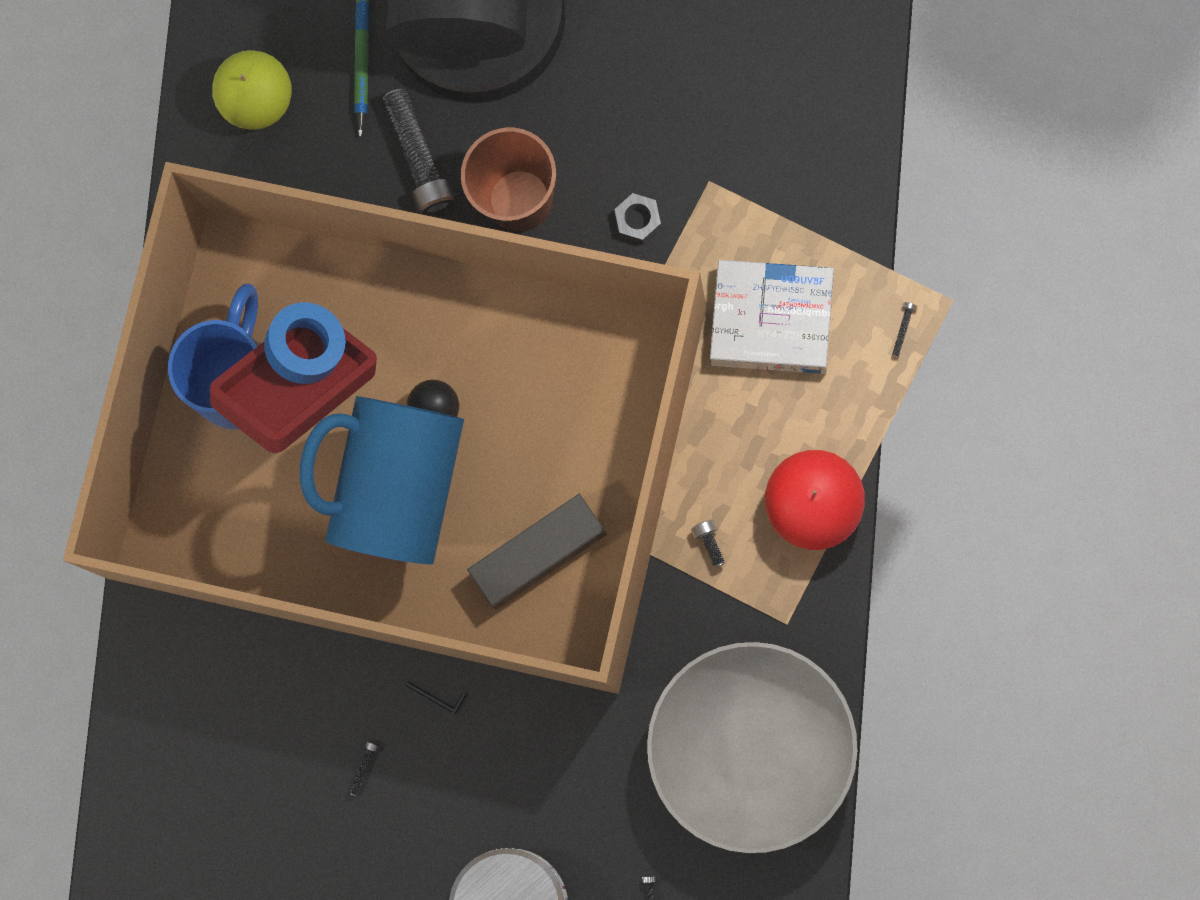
Operator: How far is the mug at 387,479 located from point 1051,87? [meters] Format: JSON
Robot: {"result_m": 1.0}
Operator: Is the bolt at 709,540 less than 4 metres from the camera? Format: JSON
Robot: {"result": true}
Operator: Report the point-to-point distance between the cup at 510,178 and the bolt at 709,540. [meters] Format: JSON
Robot: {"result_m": 0.3}
Operator: Estimate the camera's range to point 439,677. [meters] Format: JSON
Robot: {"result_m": 2.0}
